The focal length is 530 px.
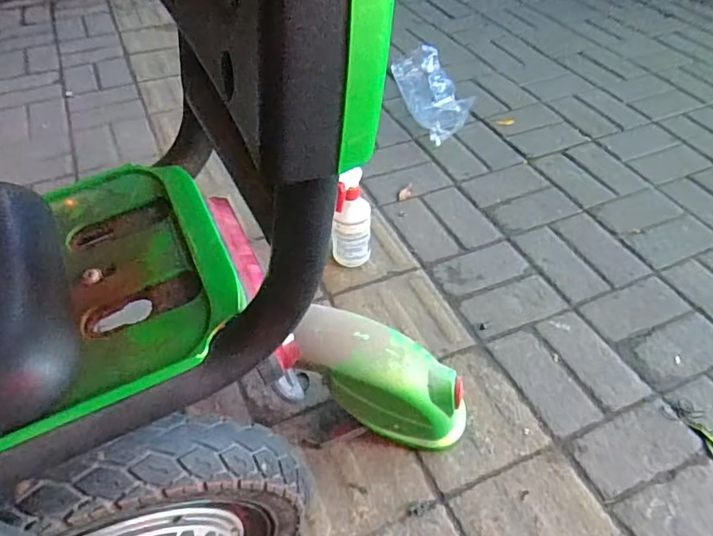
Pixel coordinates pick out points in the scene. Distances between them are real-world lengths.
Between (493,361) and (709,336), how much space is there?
0.395 m

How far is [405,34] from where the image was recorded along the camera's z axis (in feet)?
6.188

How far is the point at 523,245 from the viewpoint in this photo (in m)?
1.104

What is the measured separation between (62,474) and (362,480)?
48.9cm

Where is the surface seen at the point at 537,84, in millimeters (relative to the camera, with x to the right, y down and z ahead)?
(523, -531, 1568)

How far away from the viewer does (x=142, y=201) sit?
283 millimetres

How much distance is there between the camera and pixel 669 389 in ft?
2.897

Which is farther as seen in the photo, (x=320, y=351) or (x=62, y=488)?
(x=320, y=351)

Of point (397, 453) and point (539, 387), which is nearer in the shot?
point (397, 453)

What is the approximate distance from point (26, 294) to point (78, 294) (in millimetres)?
26

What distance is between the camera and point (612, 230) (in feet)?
3.751

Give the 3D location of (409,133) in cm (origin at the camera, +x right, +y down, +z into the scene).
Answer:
(13.6, -34.5, 137.7)

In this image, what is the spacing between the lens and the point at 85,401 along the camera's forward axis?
0.207 m

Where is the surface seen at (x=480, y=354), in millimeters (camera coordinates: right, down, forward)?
(211, 146, 918)

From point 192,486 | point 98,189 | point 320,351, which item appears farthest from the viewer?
point 320,351

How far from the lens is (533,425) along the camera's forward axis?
0.829 meters

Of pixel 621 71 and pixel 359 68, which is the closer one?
pixel 359 68

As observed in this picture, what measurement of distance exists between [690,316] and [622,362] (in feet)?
0.608

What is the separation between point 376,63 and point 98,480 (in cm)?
33.5

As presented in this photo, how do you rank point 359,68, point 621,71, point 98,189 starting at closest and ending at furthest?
point 359,68, point 98,189, point 621,71

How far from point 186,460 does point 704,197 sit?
125.3 centimetres

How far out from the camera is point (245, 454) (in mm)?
418

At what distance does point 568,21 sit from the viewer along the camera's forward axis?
1.892 meters
